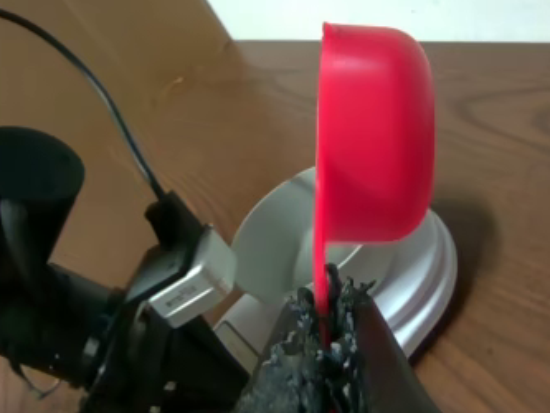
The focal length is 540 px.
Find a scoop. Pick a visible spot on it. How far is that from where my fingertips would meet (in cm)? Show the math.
Where the fingertips would meet: pixel (312, 346), depth ~ 9.5 cm
Scoop: pixel (375, 132), depth ~ 9.6 cm
Forward = object depth - fingertip depth = 9.6 - 9.5 = 0.1 cm
Right of the fingertips ~ 1.1 cm
Down from the fingertips ~ -3.8 cm
Distance = sqrt(forward**2 + right**2 + down**2) = sqrt(0.1**2 + 1.1**2 + (-3.8)**2) = 4.0 cm
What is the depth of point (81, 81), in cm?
101.2
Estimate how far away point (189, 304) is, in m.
0.289
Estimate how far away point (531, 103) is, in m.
0.479
